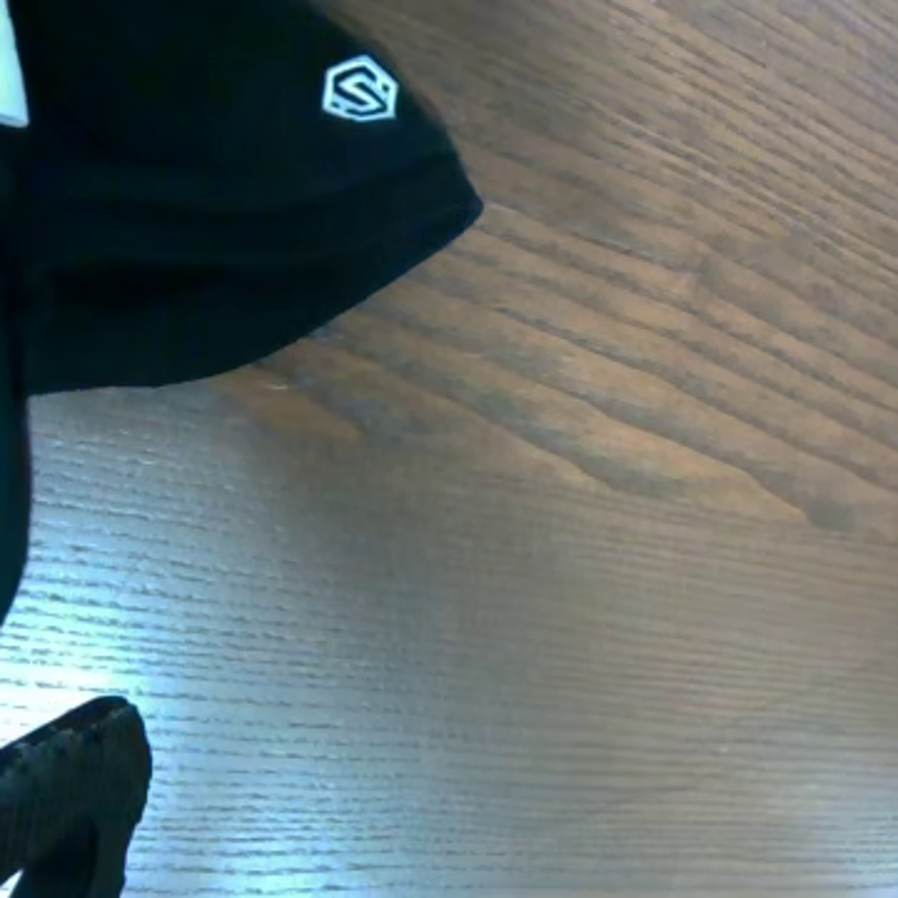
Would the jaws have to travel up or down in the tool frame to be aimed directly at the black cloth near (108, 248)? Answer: up
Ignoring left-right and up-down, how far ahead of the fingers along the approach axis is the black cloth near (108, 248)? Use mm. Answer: about 99 mm
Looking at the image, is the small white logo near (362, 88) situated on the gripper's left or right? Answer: left
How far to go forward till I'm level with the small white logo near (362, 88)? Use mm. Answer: about 140 mm
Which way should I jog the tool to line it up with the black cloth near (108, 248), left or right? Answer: left
